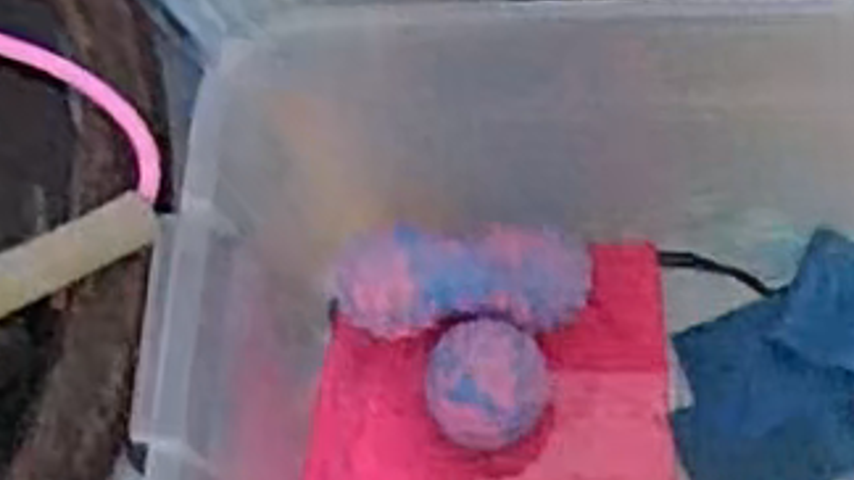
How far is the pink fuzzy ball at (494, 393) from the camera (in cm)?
95.8
